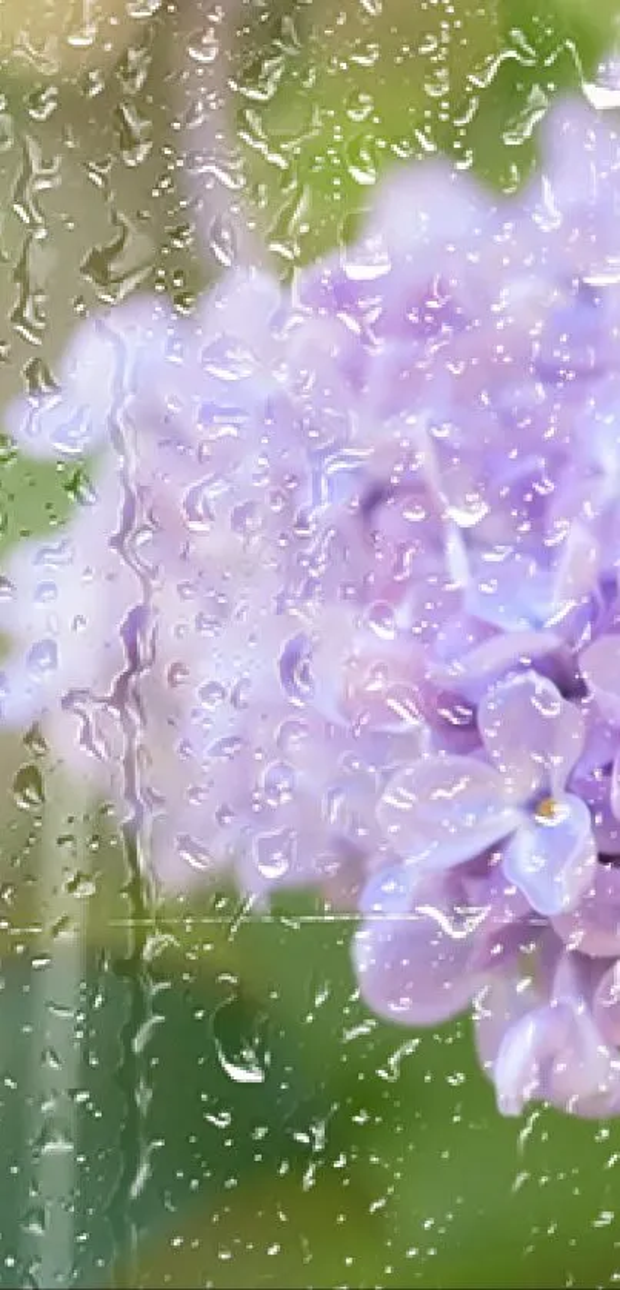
the flower petal at (416,949) width: 9 millimetres.
viewer distance to the flower petal at (416,949): 151 millimetres.
the individual lilac floret at (503,798) width (real): 15 millimetres.
